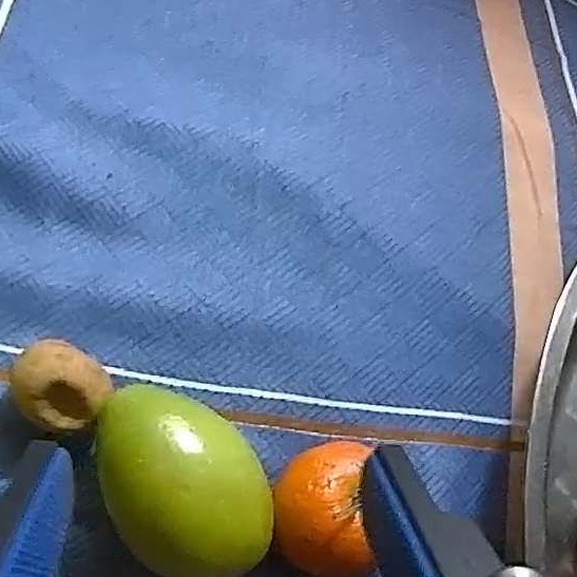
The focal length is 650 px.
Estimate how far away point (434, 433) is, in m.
0.181
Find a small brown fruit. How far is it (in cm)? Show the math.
Position in the image: (60, 387)
Edge pixels: (34, 424), (80, 349)
Size in pixels = √((80 − 34)² + (424 − 349)²) = 88 px
Actual size ≈ 2.2 cm
Depth = focal length × actual size ÷ size in pixels = 650 × 2.2 ÷ 88 = 16.3 cm
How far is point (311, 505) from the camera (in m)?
0.147
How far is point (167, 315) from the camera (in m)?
0.181
